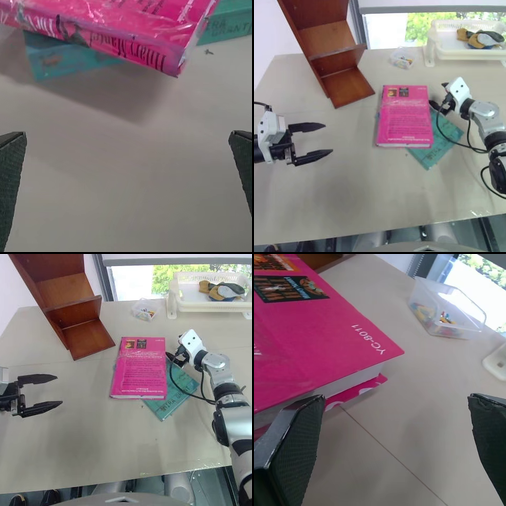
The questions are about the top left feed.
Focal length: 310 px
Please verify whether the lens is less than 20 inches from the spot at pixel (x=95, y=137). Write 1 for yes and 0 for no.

1

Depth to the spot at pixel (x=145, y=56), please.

Roughly 8.5 inches

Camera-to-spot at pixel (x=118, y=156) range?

Roughly 8.6 inches

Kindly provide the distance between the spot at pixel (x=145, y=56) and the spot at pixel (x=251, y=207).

Roughly 5.7 inches

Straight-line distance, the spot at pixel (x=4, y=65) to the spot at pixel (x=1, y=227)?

Roughly 9.1 inches

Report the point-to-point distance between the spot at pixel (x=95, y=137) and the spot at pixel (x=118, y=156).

Roughly 1.0 inches

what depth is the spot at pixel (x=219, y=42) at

Roughly 11.9 inches

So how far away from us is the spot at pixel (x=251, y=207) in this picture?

Roughly 3.7 inches

